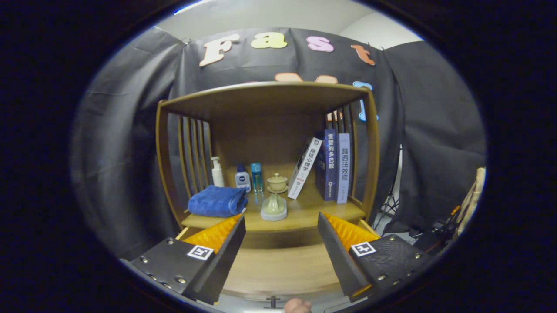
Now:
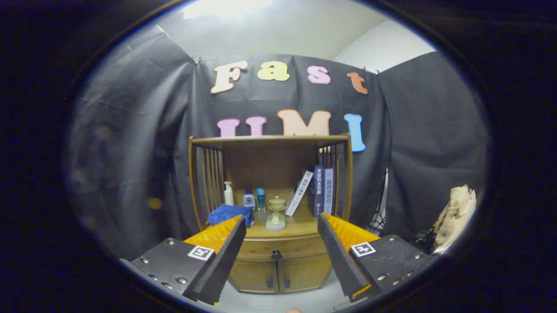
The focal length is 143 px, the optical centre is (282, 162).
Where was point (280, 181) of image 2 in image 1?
[281, 154]
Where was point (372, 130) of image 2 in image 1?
[384, 101]
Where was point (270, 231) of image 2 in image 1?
[266, 221]
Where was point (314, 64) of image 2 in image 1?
[314, 35]
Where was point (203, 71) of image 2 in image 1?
[193, 49]
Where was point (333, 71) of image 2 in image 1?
[335, 42]
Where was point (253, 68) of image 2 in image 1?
[246, 40]
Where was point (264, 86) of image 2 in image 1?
[259, 54]
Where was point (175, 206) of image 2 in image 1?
[163, 192]
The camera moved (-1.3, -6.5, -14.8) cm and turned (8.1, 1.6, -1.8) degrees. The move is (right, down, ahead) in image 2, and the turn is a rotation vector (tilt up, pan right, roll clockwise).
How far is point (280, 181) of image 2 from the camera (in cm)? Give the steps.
Match in image 1: (281, 154)
Lens distortion: small
Corrected for the turn = (281, 154) rotated by (-8.1, -1.6, 1.8) degrees = (277, 174)
Shift in y = 174 - 181 = -7 px, too small to triangulate
Depth by eye ≈ 77.4 cm
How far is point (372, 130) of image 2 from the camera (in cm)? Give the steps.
Match in image 1: (384, 101)
Lens distortion: too large to triangulate
Depth by eye ≈ 91.9 cm
